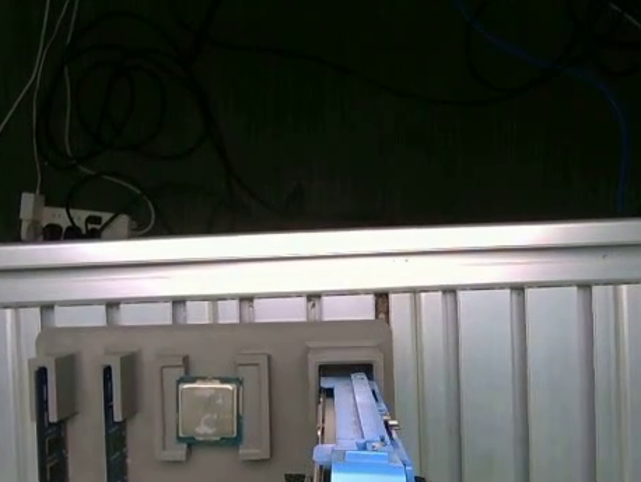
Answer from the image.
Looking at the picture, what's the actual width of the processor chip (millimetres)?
It's about 35 millimeters across.
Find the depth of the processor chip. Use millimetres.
About 308 millimeters from the camera.
